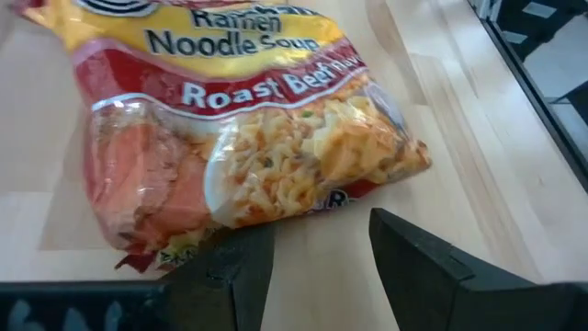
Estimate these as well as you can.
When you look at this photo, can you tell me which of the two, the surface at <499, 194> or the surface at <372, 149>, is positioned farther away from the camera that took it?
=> the surface at <499, 194>
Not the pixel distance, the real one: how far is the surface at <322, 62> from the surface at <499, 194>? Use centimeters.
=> ~12.4 centimetres
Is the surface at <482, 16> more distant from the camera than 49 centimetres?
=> no
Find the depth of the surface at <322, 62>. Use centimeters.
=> ~10.6 centimetres
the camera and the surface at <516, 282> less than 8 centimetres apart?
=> yes
